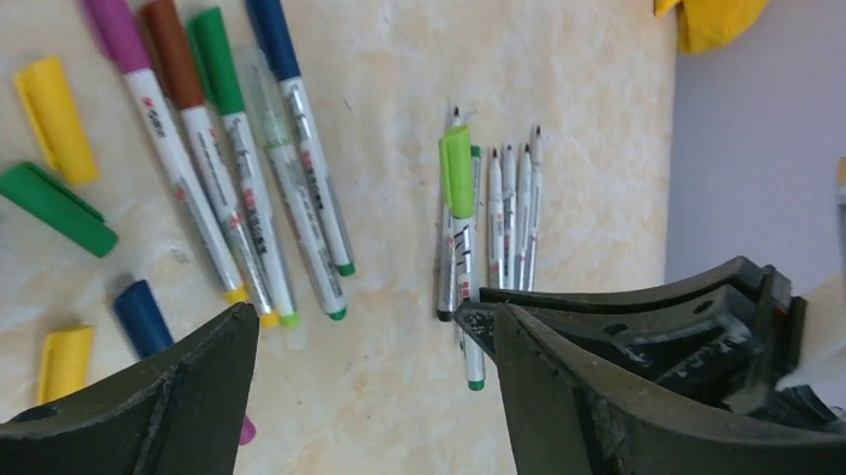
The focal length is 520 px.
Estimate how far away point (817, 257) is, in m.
0.59
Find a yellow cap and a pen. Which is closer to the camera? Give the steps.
Yellow cap: at (42, 86), depth ≈ 16.7 cm
Pen: at (258, 82), depth ≈ 22.5 cm
Depths: 16.7 < 22.5
Closer: yellow cap
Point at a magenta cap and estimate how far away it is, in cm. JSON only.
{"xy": [113, 34], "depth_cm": 18.1}
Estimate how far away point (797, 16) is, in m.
0.58
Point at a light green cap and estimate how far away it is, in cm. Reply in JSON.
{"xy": [456, 142], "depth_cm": 22.9}
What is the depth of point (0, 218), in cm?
17.0
